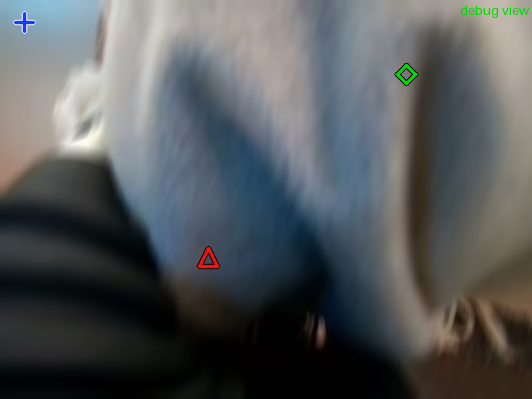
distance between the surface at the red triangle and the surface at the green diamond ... 4.5 centimetres.
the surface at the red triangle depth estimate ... 6.3 centimetres.
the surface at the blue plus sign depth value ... 45.0 centimetres.
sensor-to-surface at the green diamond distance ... 5.0 centimetres.
